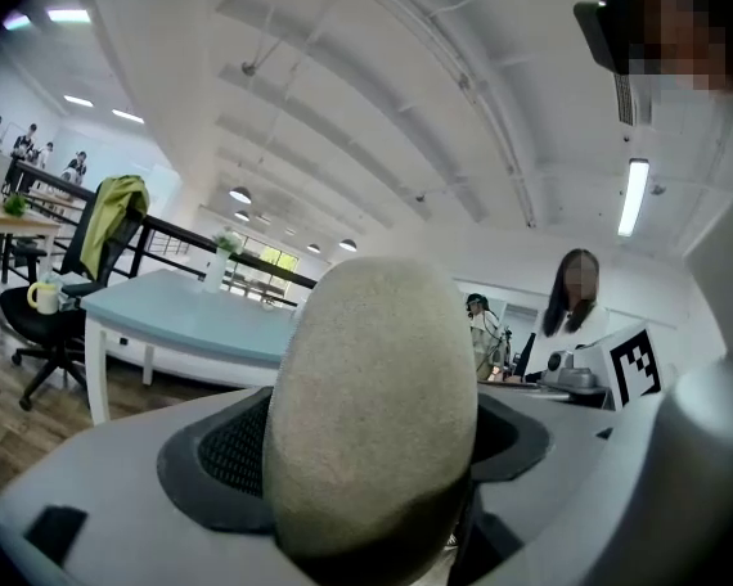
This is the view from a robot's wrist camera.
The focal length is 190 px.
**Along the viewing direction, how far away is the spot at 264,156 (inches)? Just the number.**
155.5

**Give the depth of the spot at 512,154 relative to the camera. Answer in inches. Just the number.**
73.4

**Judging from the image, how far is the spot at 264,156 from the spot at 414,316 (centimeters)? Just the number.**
580.7

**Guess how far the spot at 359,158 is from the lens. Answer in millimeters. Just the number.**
3532

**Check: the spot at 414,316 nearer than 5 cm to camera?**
no

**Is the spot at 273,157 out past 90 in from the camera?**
yes

